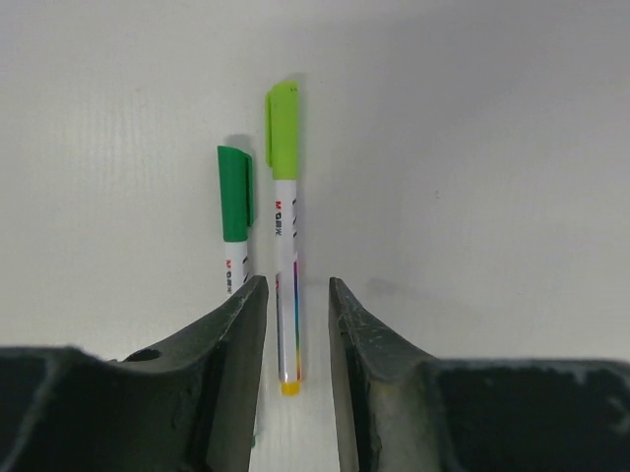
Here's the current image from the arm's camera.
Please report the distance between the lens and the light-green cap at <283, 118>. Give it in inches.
7 inches
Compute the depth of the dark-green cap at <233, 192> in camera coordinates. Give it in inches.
7 inches
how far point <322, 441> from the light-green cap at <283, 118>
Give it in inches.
6 inches
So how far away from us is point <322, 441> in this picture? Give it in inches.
7 inches
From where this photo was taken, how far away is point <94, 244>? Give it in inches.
7 inches
